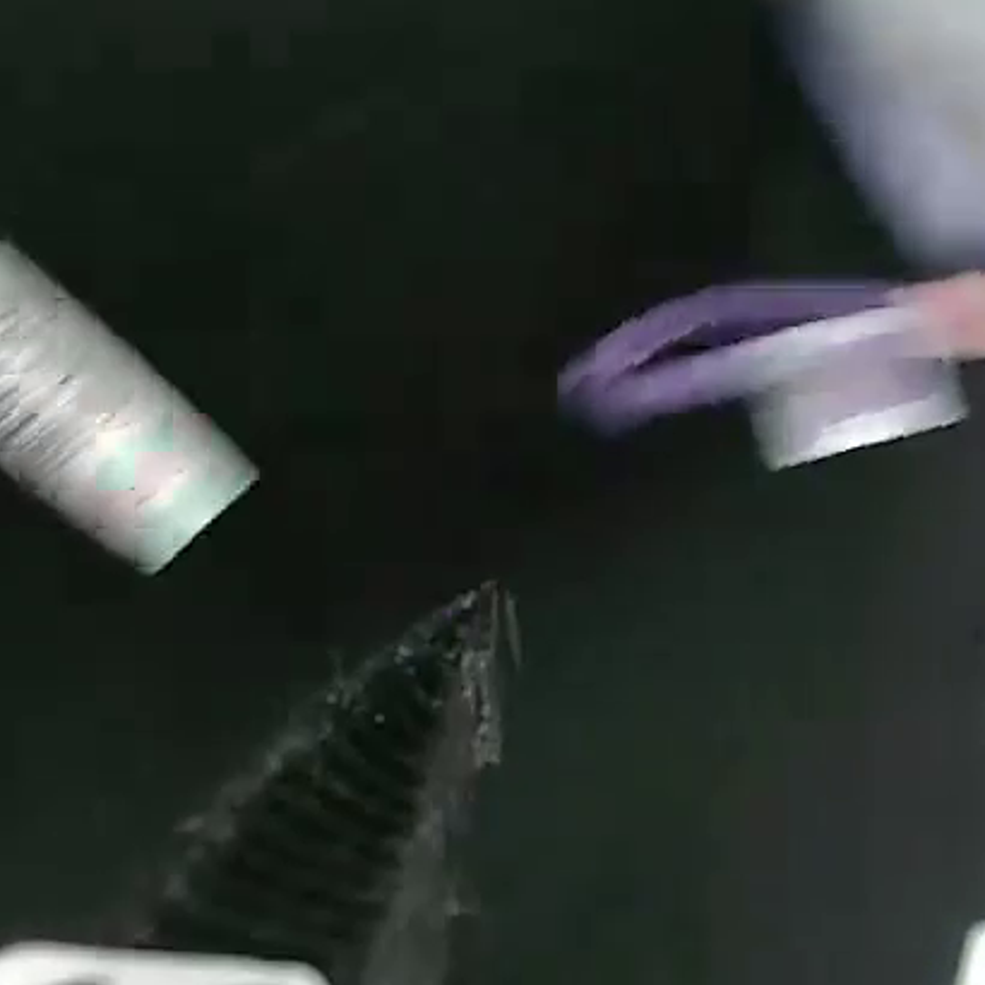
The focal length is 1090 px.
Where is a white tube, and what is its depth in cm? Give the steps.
Location: (66, 407)
Opposite edges: (13, 478), (126, 343)
Span in the image = sqrt((126 - 13)^2 + (478 - 343)^2) = 176 px
Physical span ≈ 3.4 cm
Distance from the camera = focal length * physical span / span in the image = 1090 * 3.4 / 176 = 21.1 cm
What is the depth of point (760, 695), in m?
0.319
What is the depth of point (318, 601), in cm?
24.3
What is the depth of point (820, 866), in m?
0.330
